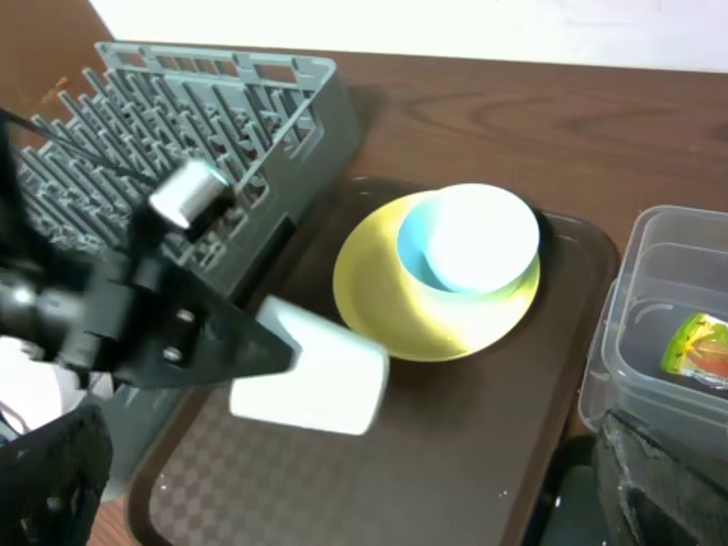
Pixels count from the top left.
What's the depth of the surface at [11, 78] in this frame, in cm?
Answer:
around 83.1 cm
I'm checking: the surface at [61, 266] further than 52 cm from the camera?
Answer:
no
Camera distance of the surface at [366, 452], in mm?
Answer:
around 388 mm
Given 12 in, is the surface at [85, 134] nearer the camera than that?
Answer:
no
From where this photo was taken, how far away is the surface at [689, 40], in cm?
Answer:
around 51.1 cm
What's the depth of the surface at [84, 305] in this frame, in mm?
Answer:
around 228 mm
